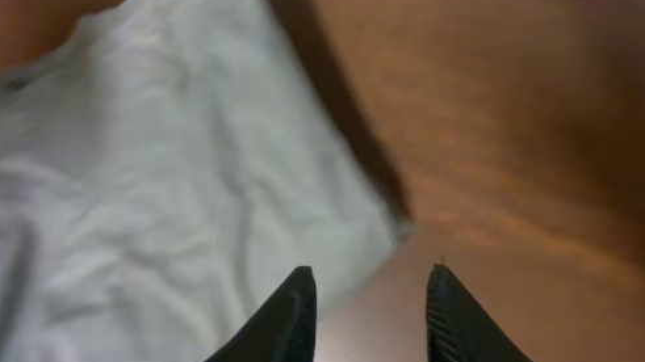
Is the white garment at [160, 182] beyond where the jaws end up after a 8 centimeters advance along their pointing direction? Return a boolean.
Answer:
true
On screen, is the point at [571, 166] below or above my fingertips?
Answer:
Above.
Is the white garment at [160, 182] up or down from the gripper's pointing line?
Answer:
Down.
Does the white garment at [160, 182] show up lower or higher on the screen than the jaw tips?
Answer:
Higher.
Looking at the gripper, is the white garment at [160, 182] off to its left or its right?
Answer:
Left.
